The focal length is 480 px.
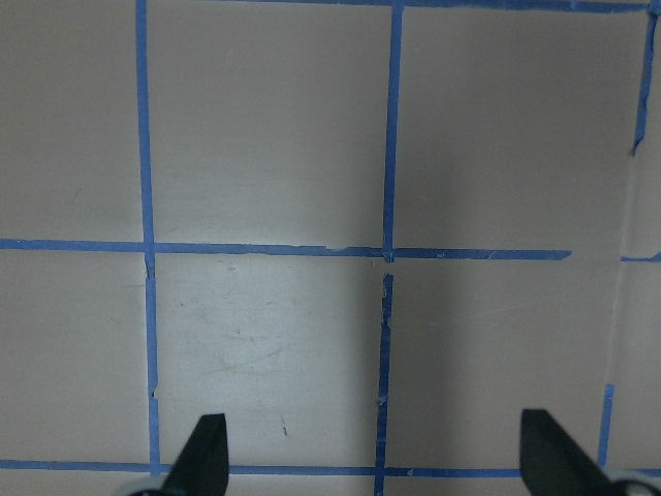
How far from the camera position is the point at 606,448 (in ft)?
1.708

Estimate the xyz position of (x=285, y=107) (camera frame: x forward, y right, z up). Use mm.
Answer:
(467, -48, 136)

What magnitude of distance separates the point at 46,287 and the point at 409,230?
1.231 ft

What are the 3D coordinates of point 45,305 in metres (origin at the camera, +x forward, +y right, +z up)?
(0.491, -0.298, -0.060)

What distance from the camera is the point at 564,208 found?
484 millimetres

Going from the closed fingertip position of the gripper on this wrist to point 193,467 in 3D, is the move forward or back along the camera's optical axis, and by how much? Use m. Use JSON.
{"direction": "back", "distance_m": 0.045}

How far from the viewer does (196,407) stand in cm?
50.8

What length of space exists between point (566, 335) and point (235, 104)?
0.413m

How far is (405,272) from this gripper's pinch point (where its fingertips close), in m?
0.337

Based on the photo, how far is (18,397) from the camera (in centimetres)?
50.3

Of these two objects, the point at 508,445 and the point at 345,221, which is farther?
the point at 508,445

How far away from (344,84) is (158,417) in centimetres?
39.6

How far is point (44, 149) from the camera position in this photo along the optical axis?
18.50 inches

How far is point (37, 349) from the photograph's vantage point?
497mm

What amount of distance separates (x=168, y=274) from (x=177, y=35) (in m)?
0.233

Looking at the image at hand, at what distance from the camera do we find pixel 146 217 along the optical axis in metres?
0.480

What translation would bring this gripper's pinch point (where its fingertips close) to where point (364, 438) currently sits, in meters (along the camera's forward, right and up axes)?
(0.354, 0.019, -0.148)

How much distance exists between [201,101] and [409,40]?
210 mm

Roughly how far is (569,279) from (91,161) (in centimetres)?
49.8

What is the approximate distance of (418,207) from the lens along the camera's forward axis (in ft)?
1.581

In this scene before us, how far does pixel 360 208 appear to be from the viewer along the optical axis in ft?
1.580

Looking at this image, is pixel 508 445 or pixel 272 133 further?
pixel 508 445

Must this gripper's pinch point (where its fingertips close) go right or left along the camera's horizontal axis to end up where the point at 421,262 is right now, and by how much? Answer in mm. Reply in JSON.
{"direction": "right", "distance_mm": 77}

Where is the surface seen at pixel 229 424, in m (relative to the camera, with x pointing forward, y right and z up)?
(0.511, -0.113, -0.189)
